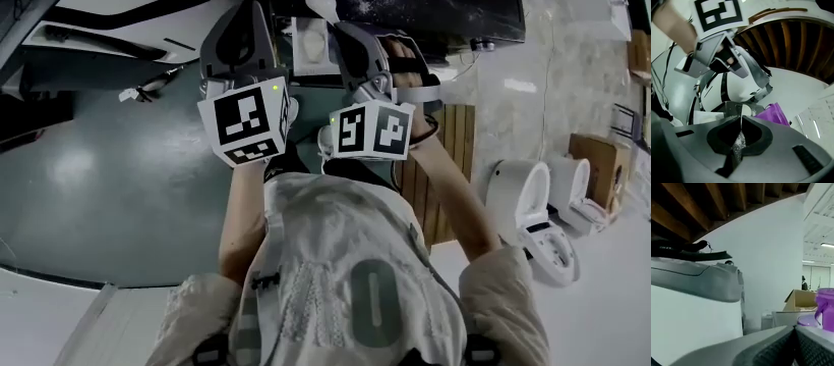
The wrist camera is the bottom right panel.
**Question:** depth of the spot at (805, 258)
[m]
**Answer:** 3.769

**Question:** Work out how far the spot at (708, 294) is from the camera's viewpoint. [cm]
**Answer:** 29.7

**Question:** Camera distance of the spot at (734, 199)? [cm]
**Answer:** 125.0

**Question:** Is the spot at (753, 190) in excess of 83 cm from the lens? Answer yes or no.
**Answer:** yes

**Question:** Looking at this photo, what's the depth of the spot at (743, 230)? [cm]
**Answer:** 154.5

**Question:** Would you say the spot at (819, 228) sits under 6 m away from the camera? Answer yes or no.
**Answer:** yes

